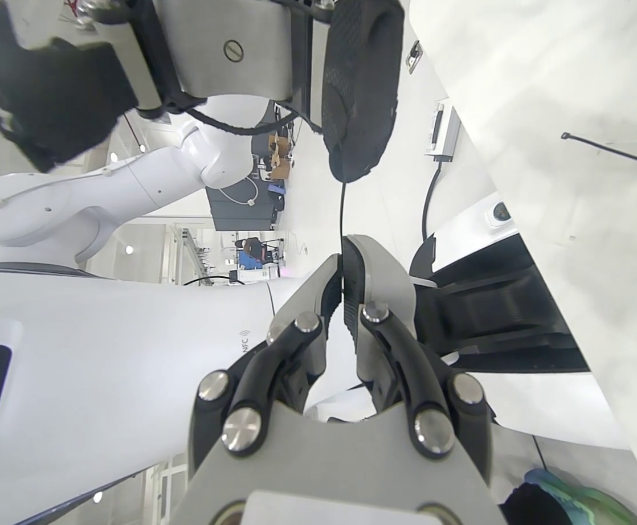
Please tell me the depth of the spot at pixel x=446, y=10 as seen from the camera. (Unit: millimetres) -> 339
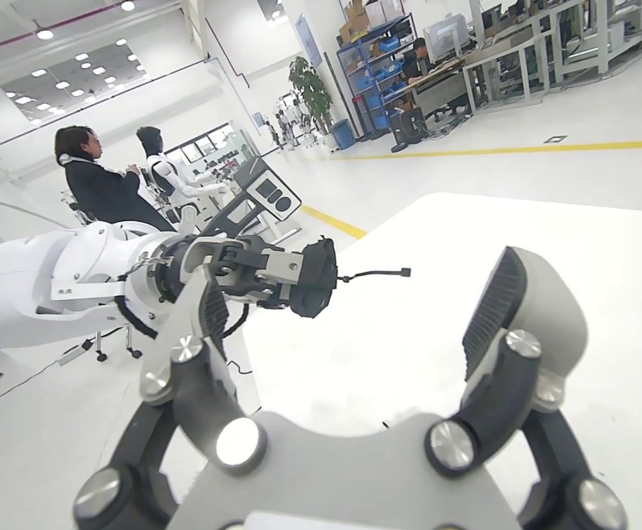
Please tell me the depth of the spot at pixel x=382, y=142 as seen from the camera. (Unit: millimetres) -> 4491
